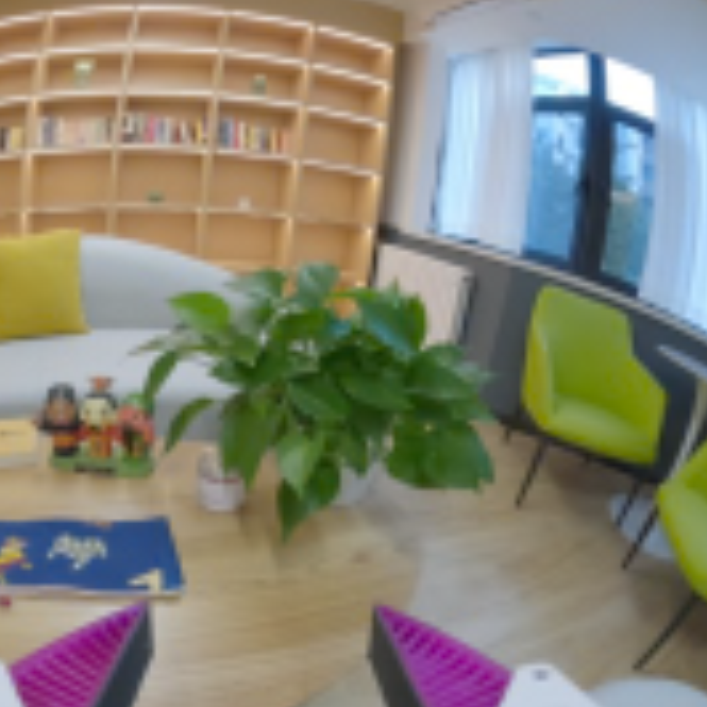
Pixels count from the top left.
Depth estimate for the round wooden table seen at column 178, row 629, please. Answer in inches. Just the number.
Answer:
15.4
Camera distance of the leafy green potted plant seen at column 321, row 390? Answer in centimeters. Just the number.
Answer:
48.8
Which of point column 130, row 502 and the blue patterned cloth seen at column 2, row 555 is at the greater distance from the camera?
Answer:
point column 130, row 502
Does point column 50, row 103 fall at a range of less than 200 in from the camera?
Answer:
yes
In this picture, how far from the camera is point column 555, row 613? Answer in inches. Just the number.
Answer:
44.6
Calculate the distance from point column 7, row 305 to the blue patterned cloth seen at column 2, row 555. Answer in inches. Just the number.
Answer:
44.8
